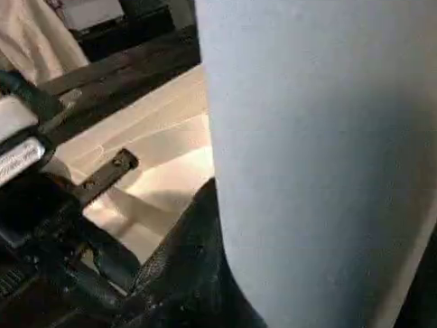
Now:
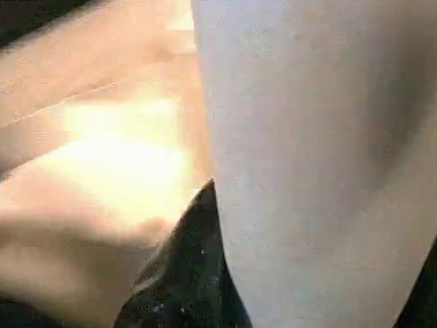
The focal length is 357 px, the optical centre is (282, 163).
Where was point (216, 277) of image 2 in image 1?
on the gripper
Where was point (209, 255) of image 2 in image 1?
on the gripper
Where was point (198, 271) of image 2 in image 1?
on the gripper
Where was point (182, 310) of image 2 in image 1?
on the gripper
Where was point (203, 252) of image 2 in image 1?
on the gripper
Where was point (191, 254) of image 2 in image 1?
on the gripper
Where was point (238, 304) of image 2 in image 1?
on the gripper
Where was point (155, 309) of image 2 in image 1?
on the gripper
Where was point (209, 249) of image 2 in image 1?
on the gripper
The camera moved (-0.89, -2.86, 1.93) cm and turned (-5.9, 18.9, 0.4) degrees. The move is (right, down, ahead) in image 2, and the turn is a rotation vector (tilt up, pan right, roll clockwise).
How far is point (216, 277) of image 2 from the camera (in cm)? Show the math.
In image 1: it moves with the camera, so can't triangulate
Estimated depth ≈ 7.2 cm
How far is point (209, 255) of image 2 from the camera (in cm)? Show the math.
In image 1: it moves with the camera, so can't triangulate
Estimated depth ≈ 7.5 cm
